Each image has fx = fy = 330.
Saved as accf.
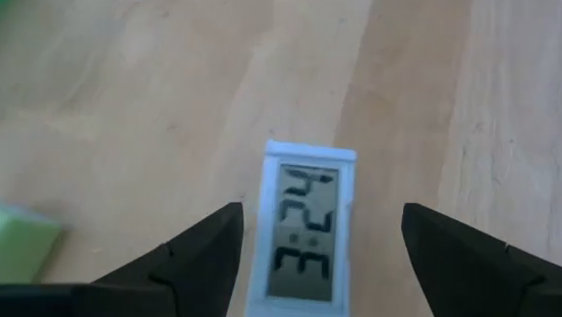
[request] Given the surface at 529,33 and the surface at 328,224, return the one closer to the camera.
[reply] The surface at 328,224.
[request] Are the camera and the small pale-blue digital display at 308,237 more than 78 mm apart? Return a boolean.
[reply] True
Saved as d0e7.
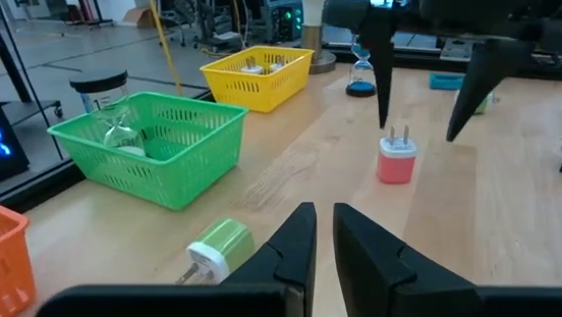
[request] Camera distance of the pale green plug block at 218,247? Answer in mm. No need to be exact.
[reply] 200 mm.
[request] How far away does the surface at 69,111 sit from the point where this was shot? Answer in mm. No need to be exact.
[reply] 2744 mm.
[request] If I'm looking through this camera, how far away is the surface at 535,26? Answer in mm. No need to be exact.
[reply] 205 mm.
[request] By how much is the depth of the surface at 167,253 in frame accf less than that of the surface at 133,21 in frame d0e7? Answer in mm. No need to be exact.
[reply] 5269 mm.
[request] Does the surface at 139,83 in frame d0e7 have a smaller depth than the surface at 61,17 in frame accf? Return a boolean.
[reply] False
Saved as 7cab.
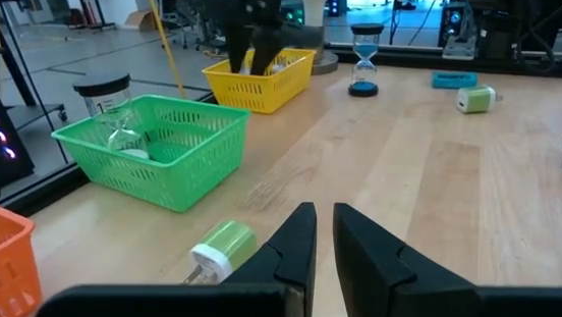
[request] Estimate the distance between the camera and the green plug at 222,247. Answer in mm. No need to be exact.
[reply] 202 mm.
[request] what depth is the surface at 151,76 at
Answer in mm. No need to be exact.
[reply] 3418 mm.
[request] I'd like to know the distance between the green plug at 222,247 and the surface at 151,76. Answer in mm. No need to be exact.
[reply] 3583 mm.
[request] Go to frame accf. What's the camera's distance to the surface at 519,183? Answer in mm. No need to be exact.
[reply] 131 mm.
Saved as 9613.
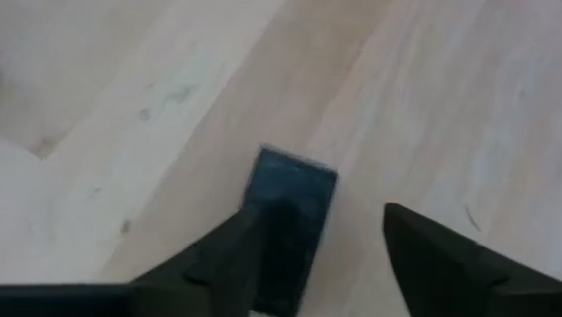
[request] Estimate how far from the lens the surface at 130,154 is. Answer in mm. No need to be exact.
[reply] 142 mm.
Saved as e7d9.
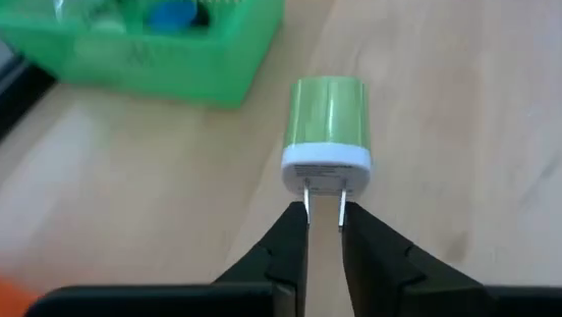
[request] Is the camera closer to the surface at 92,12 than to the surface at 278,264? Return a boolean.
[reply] False
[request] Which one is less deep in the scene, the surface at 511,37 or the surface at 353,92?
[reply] The surface at 353,92.
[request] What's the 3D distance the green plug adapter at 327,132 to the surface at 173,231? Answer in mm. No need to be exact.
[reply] 89 mm.
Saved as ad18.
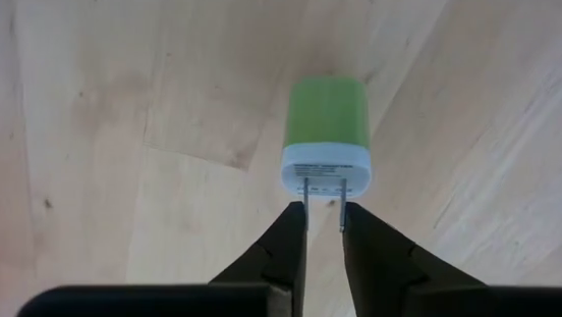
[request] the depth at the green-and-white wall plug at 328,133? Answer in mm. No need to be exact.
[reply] 98 mm.
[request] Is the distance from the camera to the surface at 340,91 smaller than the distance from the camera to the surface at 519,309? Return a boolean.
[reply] False
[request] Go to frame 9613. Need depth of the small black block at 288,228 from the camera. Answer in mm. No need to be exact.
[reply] 120 mm.
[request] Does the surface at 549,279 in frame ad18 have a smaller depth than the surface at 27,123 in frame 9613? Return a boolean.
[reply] False
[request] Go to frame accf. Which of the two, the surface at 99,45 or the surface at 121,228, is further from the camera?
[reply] The surface at 99,45.
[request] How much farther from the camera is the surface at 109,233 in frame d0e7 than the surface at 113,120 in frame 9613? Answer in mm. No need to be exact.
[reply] 117 mm.
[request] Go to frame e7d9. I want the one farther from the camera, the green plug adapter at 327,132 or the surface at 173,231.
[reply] The surface at 173,231.
